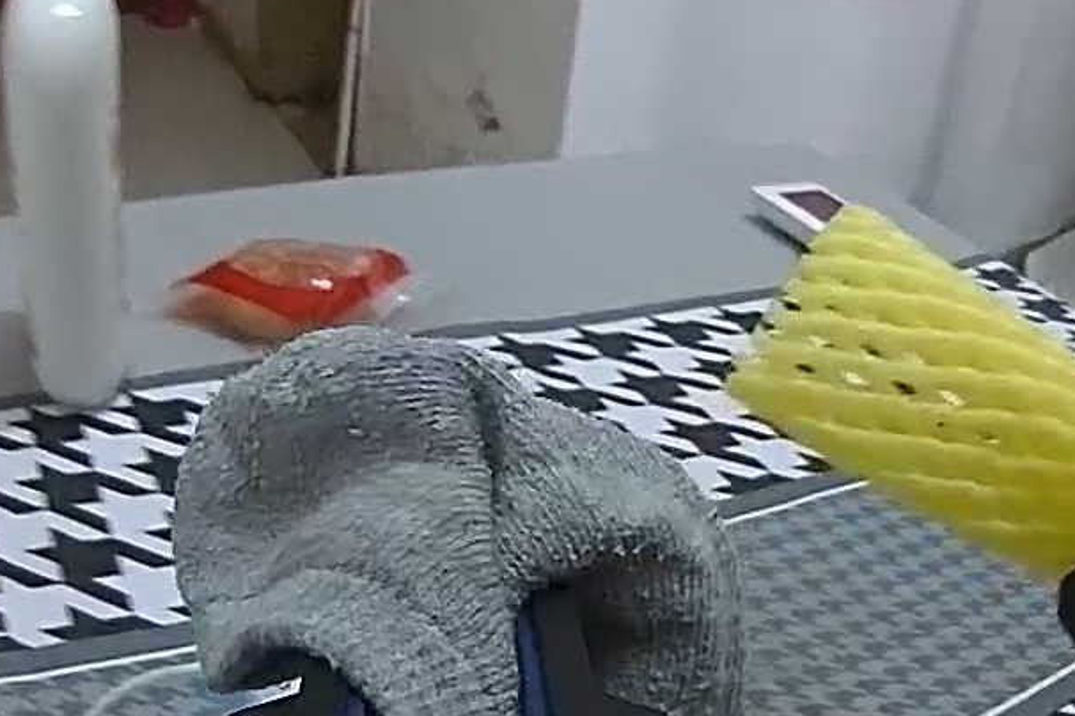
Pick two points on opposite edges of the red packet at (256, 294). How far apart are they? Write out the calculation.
Actual span ≈ 9.6 cm
Opposite edges: (170, 316), (403, 259)
Span in the image = √((403 − 170)² + (316 − 259)²) = 240 px
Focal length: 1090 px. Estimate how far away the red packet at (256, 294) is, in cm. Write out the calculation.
Depth = focal length × actual span / span in the image = 1090 × 9.6 / 240 = 43.6 cm
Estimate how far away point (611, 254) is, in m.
0.51
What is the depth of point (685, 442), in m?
0.38
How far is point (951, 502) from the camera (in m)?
0.18
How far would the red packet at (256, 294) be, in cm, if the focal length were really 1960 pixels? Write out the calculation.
Depth = focal length × actual span / span in the image = 1960 × 9.6 / 240 = 78.4 cm
